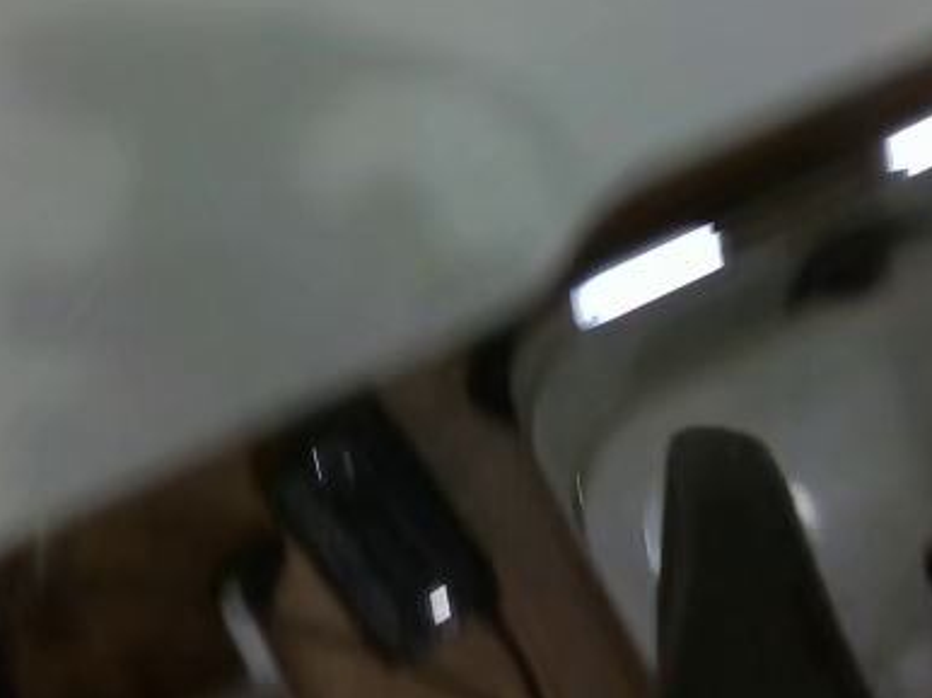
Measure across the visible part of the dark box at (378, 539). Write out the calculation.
Physical size ≈ 12.8 cm
Edge pixels: (326, 579), (442, 493)
Size in the image = √((442 − 326)² + (579 − 493)²) = 144 px
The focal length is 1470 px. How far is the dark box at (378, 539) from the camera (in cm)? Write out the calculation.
Distance from the camera = focal length × physical size ÷ size in the image = 1470 × 12.8 ÷ 144 = 130.7 cm
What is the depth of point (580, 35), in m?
0.477
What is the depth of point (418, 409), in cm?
140.6
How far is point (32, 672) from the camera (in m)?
1.330
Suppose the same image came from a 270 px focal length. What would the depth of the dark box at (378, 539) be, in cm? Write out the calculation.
Distance from the camera = focal length × physical size ÷ size in the image = 270 × 12.8 ÷ 144 = 24.0 cm
